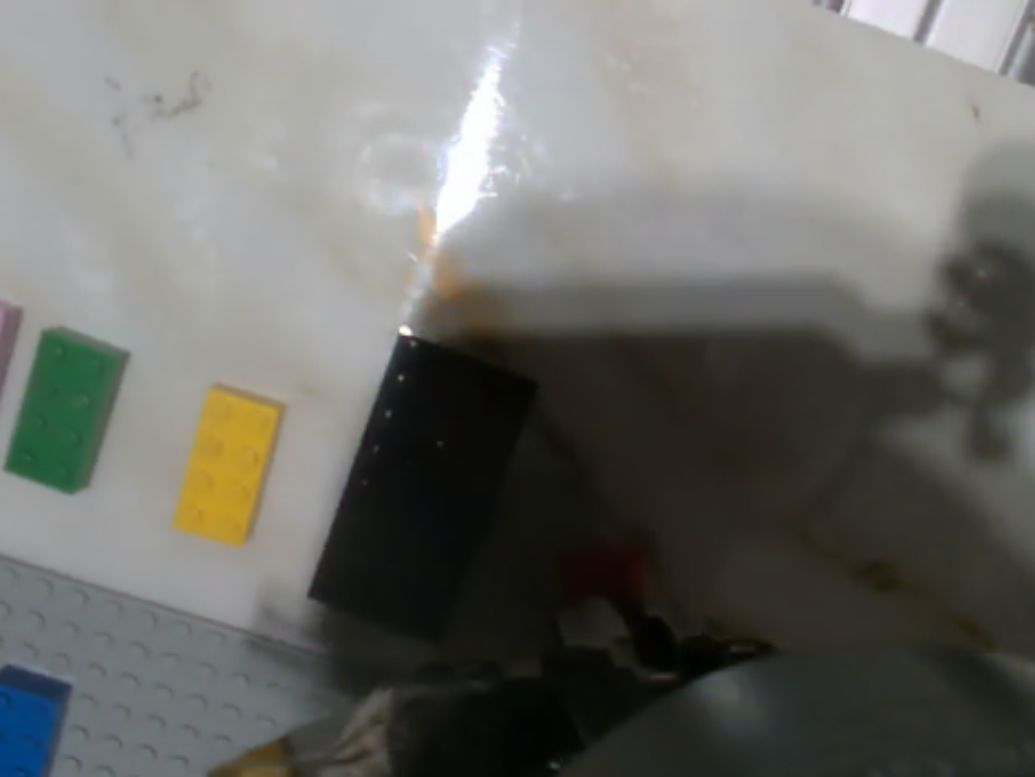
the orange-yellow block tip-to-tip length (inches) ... 1.3
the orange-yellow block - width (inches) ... 0.6
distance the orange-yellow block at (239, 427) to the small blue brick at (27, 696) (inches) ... 3.1
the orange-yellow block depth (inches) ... 8.3
